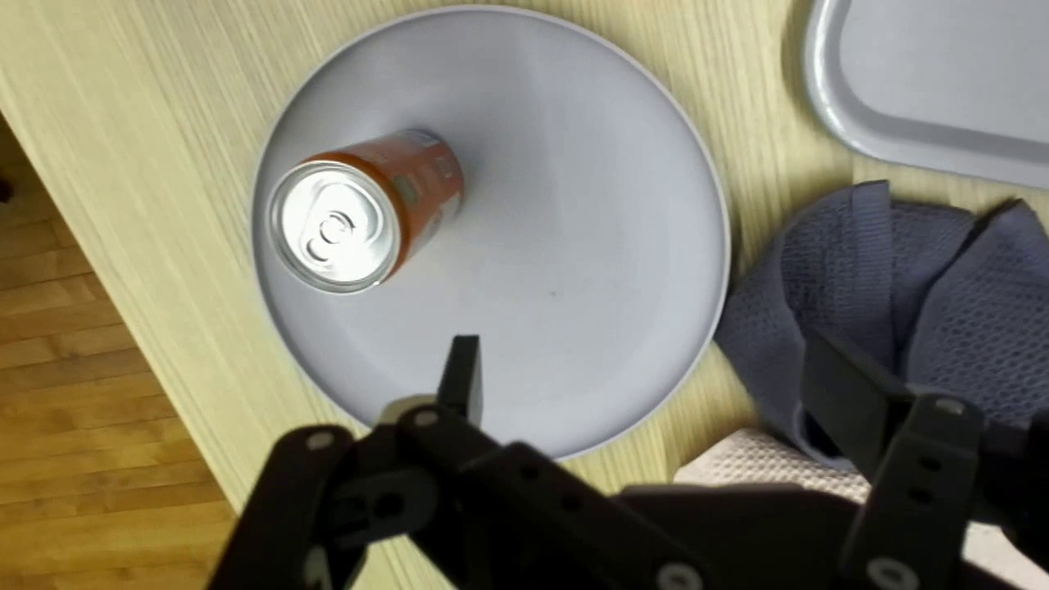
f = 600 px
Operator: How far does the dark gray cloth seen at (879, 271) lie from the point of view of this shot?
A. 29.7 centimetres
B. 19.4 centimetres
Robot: A.
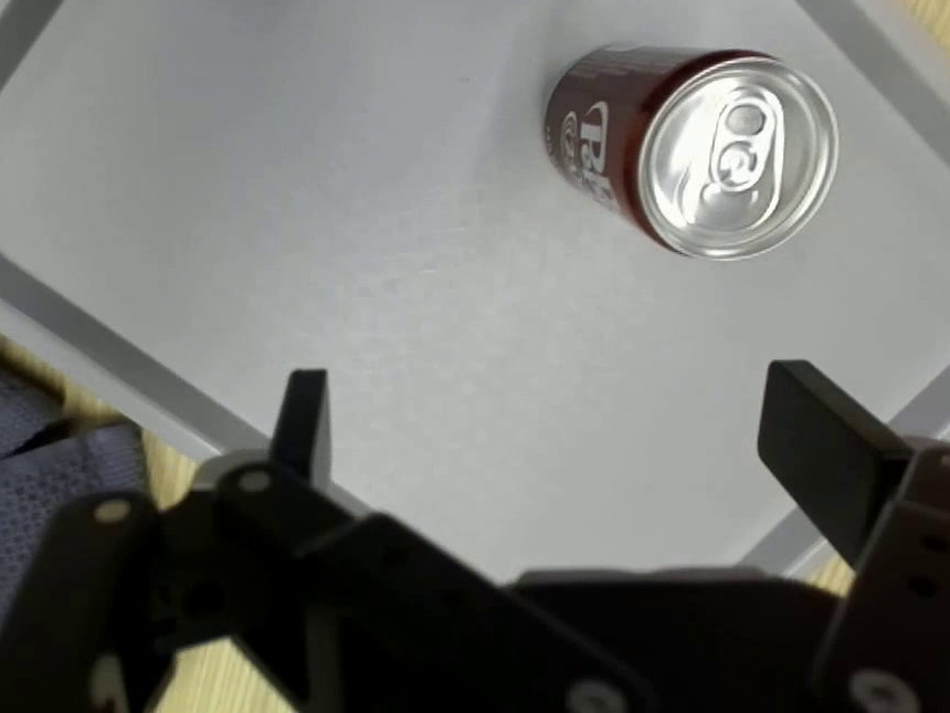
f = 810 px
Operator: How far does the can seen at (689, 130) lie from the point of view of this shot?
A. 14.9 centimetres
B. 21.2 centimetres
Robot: B.
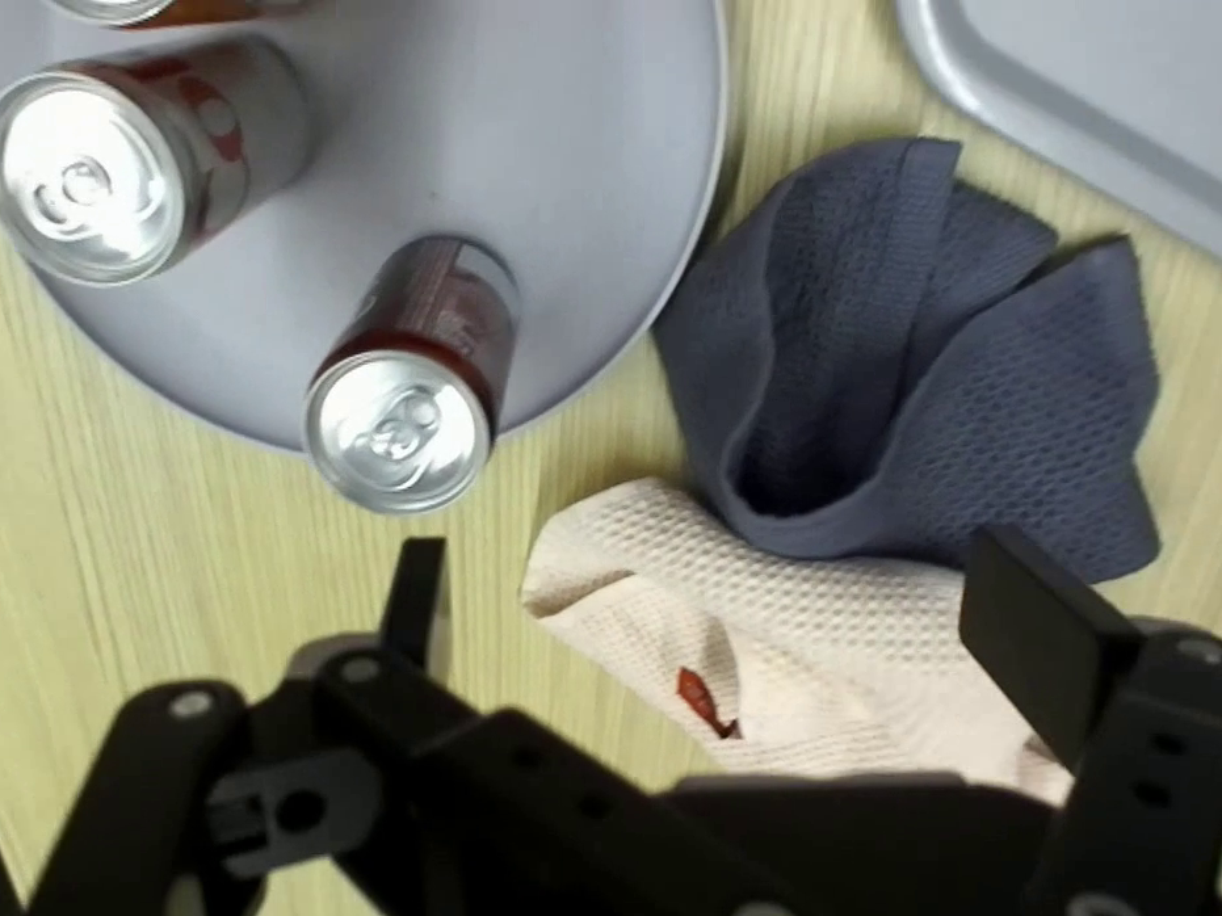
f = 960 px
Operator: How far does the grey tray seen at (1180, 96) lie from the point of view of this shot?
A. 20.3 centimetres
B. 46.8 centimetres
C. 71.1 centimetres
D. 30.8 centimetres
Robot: D.
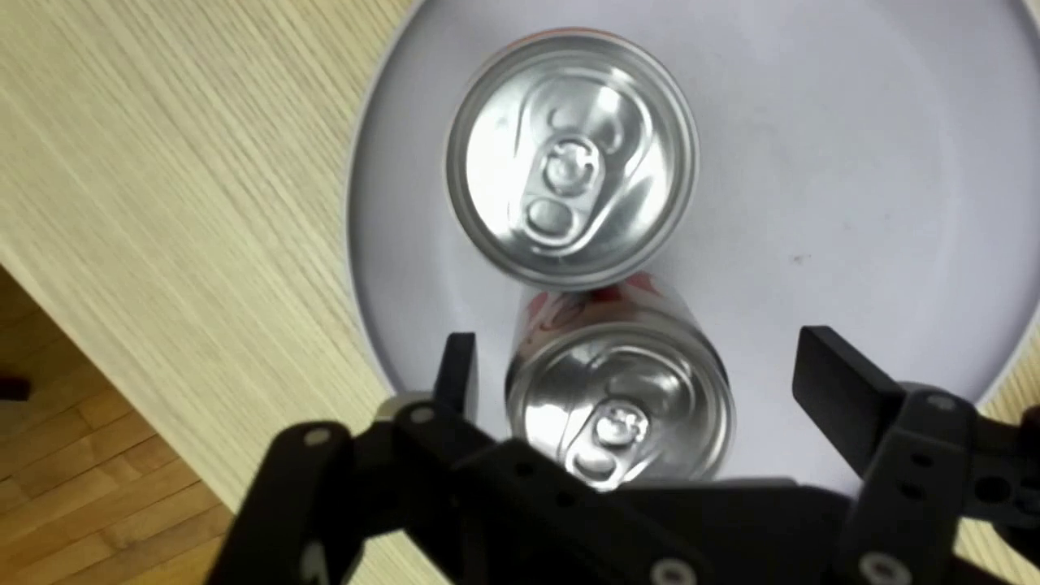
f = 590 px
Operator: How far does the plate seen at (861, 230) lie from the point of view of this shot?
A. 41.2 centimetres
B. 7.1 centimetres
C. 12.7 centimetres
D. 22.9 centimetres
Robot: D.
